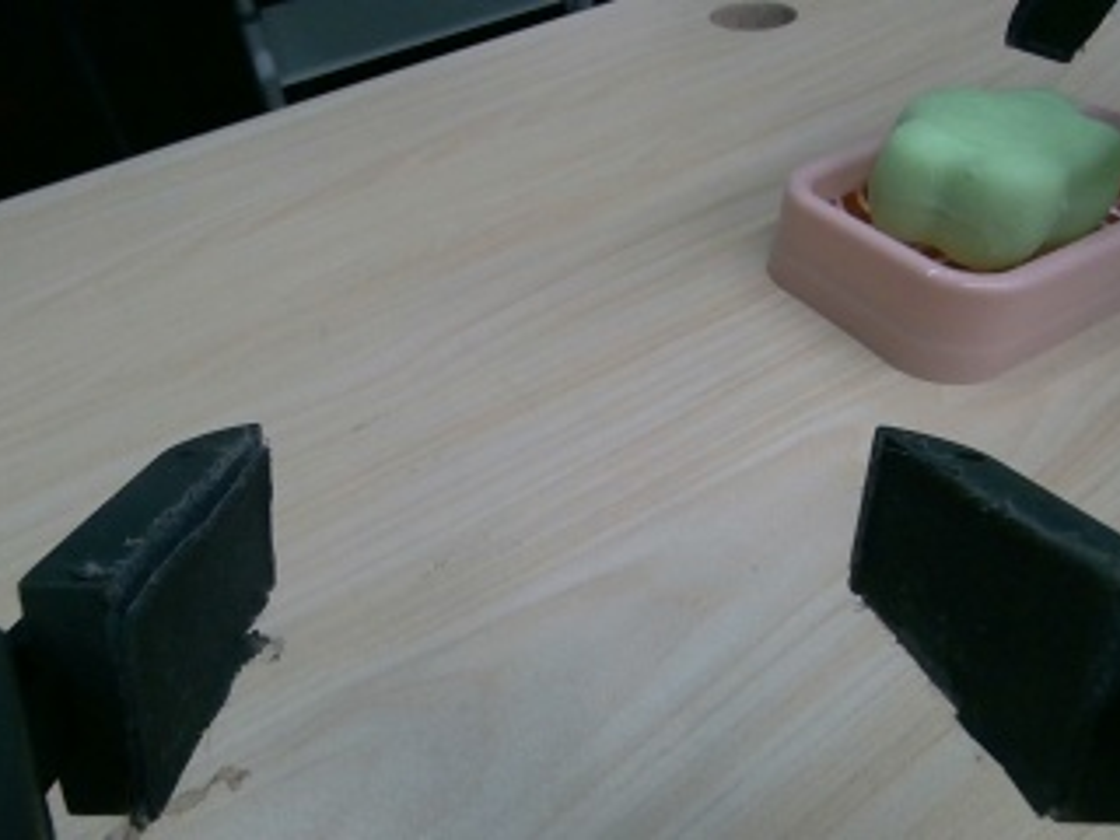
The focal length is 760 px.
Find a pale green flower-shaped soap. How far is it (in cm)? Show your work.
Location: (999, 169)
Endpoints: (893, 130), (1099, 217)
Span in the image = √((1099 − 893)² + (217 − 130)²) = 224 px
Real span ≈ 6.3 cm
Depth = focal length × real span / span in the image = 760 × 6.3 / 224 = 21.4 cm
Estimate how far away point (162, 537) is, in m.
0.070
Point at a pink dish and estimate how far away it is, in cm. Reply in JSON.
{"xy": [953, 323], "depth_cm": 21.3}
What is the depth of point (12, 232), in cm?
35.1
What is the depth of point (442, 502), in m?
0.216
